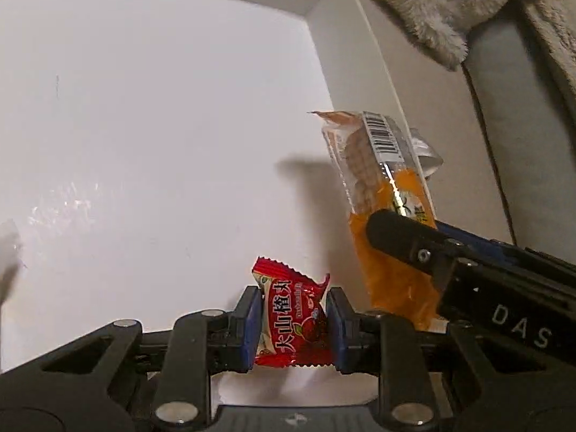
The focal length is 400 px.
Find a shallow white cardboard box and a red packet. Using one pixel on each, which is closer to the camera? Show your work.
Shallow white cardboard box: at (109, 82), depth ≈ 19.7 cm
Red packet: at (294, 338), depth ≈ 13.6 cm
Depths: 13.6 < 19.7
Answer: red packet
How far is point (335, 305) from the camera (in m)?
0.12
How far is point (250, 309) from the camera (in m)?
0.12
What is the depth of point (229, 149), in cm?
22.9
